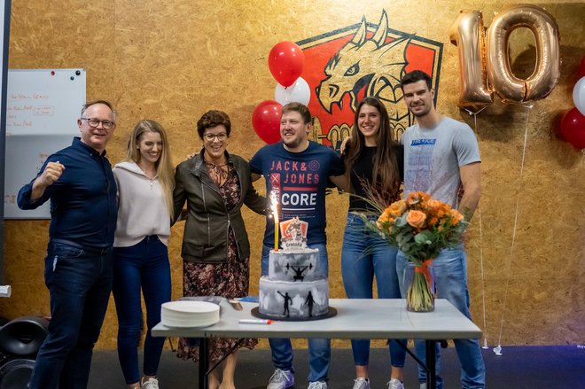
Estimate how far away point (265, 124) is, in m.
3.953
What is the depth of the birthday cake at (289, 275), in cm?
226.4
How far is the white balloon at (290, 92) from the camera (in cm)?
402.7
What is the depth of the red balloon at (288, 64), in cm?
390.0
